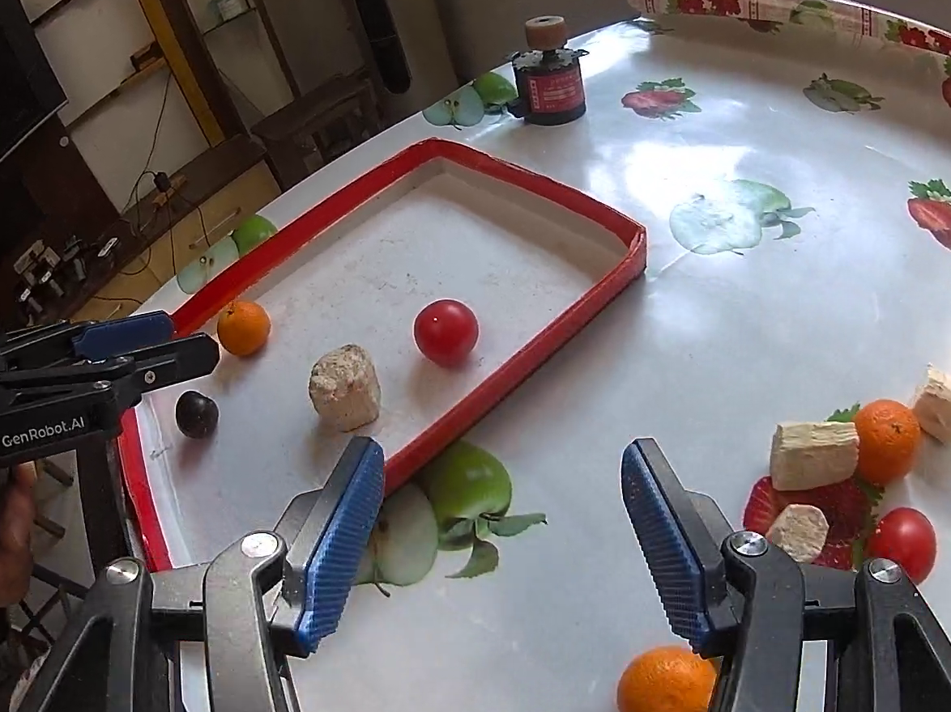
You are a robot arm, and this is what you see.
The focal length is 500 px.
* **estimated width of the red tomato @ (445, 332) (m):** 0.03
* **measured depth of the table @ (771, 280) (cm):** 25
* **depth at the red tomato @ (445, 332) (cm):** 24
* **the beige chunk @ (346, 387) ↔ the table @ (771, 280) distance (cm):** 23
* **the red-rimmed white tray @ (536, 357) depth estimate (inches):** 9
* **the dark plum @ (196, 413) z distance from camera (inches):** 9
